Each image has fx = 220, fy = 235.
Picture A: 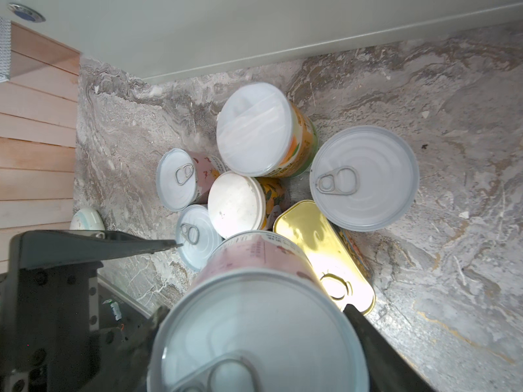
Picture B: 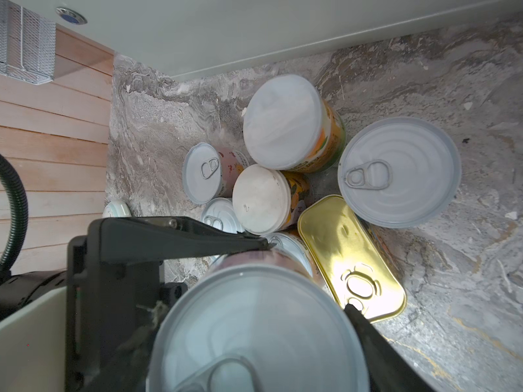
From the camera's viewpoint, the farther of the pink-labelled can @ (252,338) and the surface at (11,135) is the surface at (11,135).
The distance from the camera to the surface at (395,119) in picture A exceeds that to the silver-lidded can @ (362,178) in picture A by 1.6 inches.
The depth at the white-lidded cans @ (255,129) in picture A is 7.2 inches.
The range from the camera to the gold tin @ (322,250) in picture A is 7.8 inches.
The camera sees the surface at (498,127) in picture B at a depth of 7.0 inches.
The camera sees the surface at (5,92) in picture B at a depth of 18.0 inches.
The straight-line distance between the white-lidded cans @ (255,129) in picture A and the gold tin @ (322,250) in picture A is 4.6 inches.
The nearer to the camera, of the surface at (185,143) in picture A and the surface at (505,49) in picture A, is the surface at (505,49) in picture A.
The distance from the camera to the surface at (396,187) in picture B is 6.4 inches.
